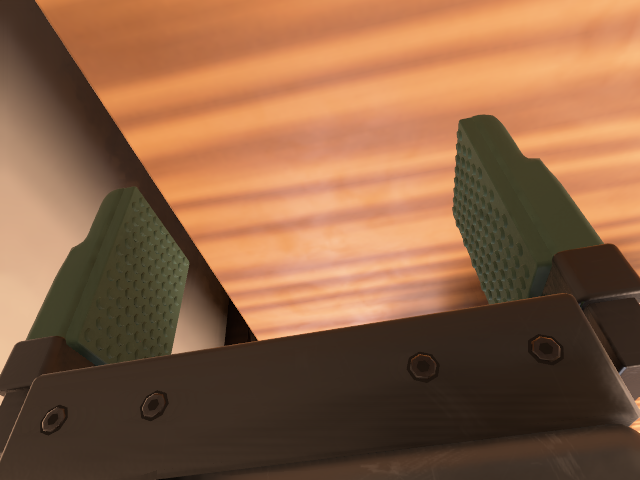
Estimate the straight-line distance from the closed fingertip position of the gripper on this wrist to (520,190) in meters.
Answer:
0.06

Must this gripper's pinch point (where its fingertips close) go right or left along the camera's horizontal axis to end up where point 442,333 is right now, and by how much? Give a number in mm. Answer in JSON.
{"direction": "right", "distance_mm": 24}

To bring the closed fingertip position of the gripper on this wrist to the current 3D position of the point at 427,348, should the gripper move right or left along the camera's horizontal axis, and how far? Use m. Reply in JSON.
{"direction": "right", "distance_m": 0.022}

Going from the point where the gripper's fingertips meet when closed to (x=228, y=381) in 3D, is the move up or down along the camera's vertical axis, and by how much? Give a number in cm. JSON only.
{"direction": "down", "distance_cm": 3.6}

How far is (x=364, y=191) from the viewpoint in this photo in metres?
0.24

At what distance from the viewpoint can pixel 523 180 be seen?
90 mm

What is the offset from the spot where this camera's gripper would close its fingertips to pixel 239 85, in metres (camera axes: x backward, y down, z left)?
(-0.058, -0.059, 0.033)

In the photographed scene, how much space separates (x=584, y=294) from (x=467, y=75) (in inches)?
6.00

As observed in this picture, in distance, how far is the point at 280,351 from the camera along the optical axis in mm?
68

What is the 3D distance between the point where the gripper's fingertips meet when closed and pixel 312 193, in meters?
0.11

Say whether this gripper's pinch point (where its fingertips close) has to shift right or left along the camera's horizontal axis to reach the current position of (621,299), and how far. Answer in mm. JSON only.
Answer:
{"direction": "right", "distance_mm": 56}

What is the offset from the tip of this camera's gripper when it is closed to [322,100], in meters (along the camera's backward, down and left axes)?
(-0.066, -0.055, -0.006)

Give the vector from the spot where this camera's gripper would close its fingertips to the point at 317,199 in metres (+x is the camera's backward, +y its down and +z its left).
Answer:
(-0.113, -0.012, -0.003)

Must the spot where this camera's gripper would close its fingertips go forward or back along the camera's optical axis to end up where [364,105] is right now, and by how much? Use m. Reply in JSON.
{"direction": "forward", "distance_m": 0.070}

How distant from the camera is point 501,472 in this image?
0.164 ft

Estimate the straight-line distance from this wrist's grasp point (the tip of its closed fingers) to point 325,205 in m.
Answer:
0.12

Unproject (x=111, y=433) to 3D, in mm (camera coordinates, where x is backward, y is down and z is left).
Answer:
(-64, 30, 33)

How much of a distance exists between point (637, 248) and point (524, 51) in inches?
7.98

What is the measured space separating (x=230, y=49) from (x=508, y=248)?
14.5 cm

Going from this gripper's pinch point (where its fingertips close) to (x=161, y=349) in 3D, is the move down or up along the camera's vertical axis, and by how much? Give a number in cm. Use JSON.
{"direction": "down", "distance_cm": 4.5}
